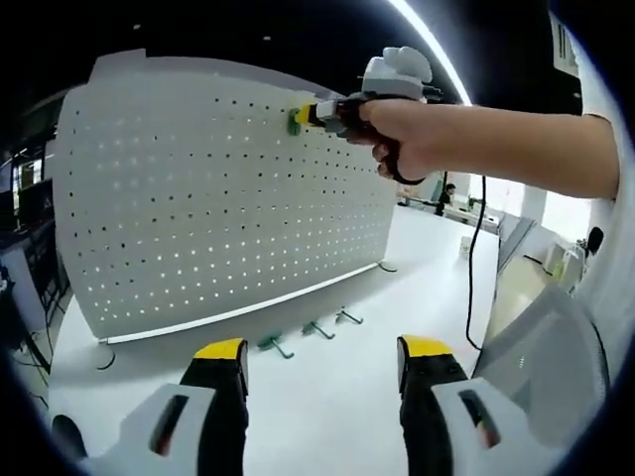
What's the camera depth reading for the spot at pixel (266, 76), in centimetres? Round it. 225 cm
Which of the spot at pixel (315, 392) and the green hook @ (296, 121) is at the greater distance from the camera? the green hook @ (296, 121)
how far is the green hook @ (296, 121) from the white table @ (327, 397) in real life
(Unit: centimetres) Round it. 38 cm
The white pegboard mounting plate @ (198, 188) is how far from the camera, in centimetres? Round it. 23 cm
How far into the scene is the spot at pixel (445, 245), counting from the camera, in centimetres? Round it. 88 cm
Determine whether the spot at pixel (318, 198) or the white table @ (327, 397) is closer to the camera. the white table @ (327, 397)
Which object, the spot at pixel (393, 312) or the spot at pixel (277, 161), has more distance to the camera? the spot at pixel (393, 312)
